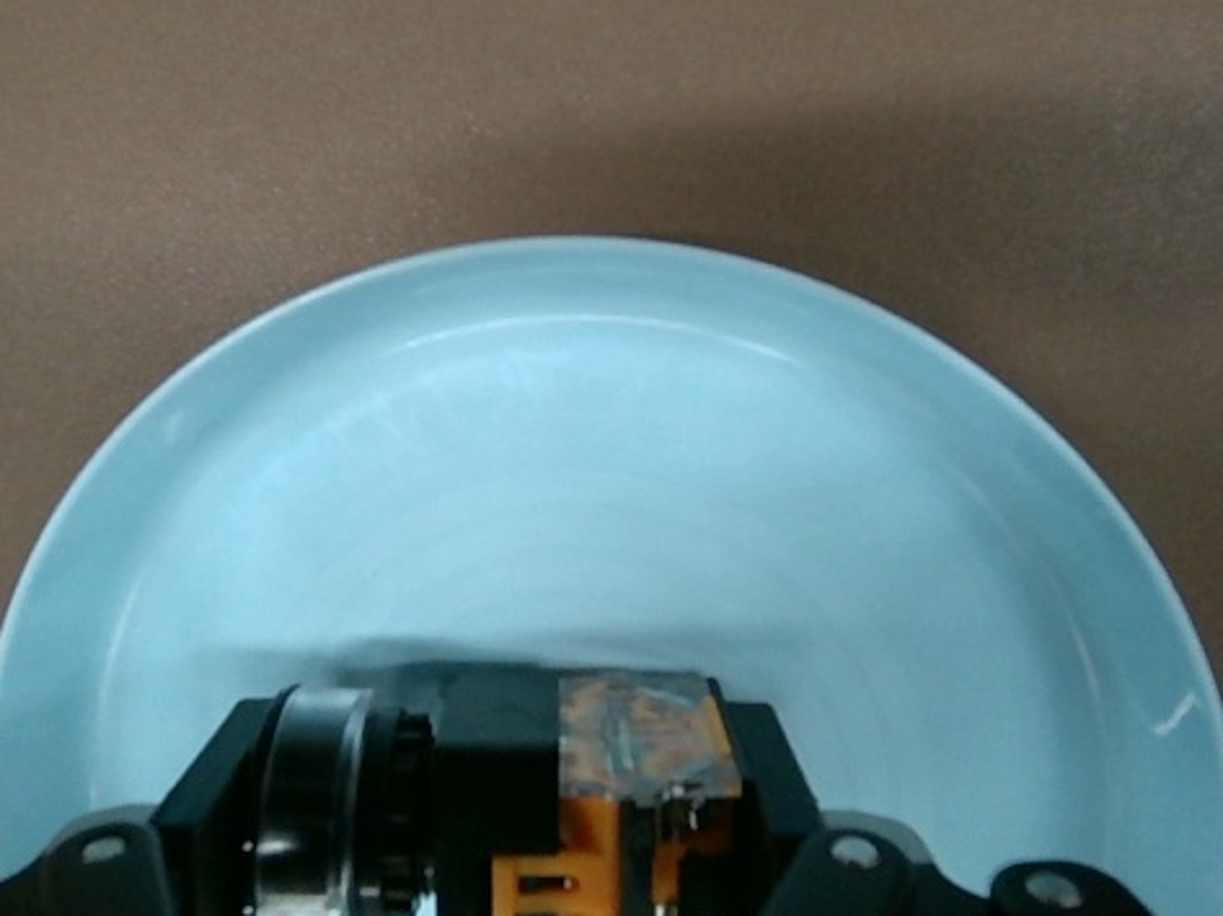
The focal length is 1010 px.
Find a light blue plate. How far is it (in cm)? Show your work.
Position in the image: (562, 451)
Opposite edges: (46, 535), (1190, 629)
Span in the image = √((1190 − 46)² + (629 − 535)²) = 1148 px
Real span ≈ 16.2 cm
Distance = focal length × real span / span in the image = 1010 × 16.2 / 1148 = 14.3 cm
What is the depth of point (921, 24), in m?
0.142
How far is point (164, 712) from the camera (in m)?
0.164
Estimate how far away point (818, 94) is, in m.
0.145
